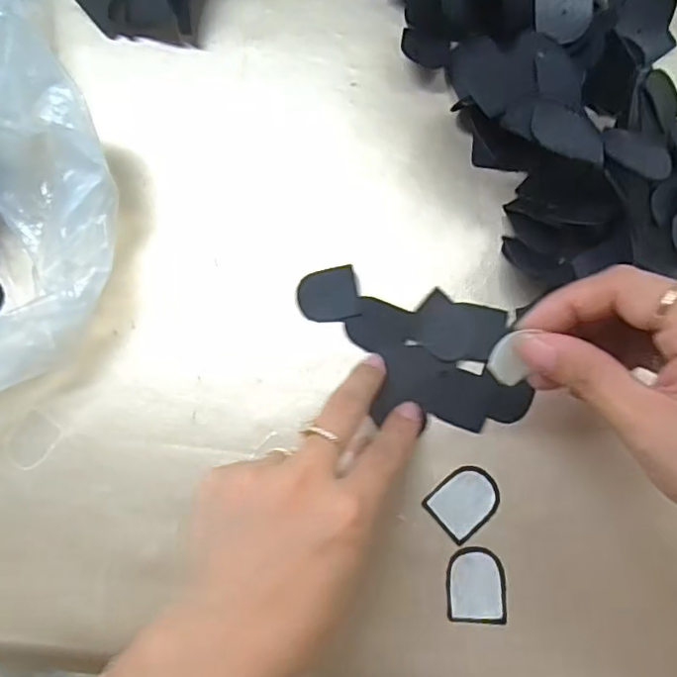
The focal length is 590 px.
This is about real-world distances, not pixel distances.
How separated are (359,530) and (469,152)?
20.7cm

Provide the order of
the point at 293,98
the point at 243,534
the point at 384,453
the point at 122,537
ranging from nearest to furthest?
the point at 243,534 → the point at 384,453 → the point at 122,537 → the point at 293,98

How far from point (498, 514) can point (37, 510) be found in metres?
0.24

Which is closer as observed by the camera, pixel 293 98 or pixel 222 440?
pixel 222 440

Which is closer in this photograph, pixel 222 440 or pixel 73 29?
pixel 222 440

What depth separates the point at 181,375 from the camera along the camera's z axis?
315 mm

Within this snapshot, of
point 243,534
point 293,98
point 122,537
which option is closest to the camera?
point 243,534

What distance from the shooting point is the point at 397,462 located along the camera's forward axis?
0.27 metres

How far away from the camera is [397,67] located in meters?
0.34

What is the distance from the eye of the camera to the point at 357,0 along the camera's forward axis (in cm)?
34.3

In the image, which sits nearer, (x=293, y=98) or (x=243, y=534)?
(x=243, y=534)

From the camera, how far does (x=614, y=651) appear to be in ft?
0.91

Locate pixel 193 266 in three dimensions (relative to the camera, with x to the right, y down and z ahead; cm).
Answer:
(-8.0, -4.0, 32.9)

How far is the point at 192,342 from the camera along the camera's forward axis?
1.045ft

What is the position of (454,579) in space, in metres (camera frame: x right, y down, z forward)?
(0.056, 0.116, 0.286)

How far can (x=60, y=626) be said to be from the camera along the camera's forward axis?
0.30 metres

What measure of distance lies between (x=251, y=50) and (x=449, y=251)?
168 millimetres

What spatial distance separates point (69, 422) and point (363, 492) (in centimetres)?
17.4

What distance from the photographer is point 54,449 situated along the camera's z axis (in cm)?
31.3

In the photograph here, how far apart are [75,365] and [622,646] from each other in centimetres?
30.7

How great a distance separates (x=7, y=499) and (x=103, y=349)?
91mm

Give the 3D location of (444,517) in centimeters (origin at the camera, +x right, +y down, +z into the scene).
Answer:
(5.2, 8.8, 29.2)

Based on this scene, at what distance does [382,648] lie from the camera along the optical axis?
0.955ft
